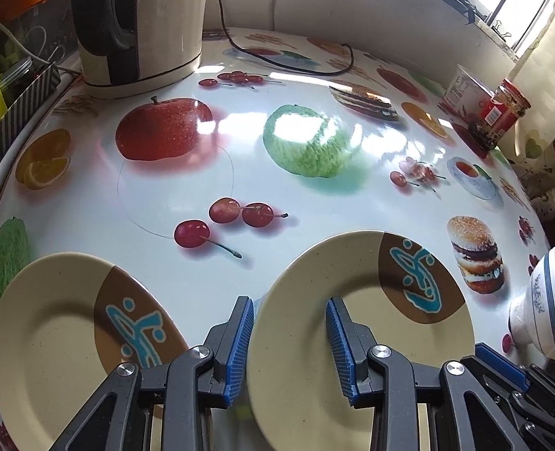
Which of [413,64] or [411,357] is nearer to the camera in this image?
[411,357]

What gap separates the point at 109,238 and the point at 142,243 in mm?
23

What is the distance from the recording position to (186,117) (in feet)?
0.619

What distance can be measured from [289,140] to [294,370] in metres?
0.166

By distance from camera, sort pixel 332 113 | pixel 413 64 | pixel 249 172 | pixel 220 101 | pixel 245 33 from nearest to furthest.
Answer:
1. pixel 249 172
2. pixel 220 101
3. pixel 332 113
4. pixel 245 33
5. pixel 413 64

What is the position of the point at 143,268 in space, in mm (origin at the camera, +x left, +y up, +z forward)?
(75, -23, 125)

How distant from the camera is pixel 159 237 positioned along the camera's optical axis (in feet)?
0.444

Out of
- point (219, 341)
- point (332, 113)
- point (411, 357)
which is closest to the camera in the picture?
point (219, 341)

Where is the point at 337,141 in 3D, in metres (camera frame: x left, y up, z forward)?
(-0.052, 0.075, 0.210)

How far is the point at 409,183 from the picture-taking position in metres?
0.205

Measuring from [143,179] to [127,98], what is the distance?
11.7cm

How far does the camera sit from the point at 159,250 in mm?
132

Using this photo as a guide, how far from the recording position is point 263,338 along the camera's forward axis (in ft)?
0.314

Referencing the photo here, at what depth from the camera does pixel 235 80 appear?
0.233m

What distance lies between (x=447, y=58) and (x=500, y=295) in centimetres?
54.2

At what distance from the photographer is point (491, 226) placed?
21.4cm

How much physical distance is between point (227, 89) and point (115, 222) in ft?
0.541

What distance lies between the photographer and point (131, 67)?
0.561 feet

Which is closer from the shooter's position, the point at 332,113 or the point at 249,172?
the point at 249,172

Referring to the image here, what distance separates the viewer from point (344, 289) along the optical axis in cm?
13.0

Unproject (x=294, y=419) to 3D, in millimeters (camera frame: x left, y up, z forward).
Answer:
(-7, -84, 86)

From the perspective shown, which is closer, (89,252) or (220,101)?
(89,252)
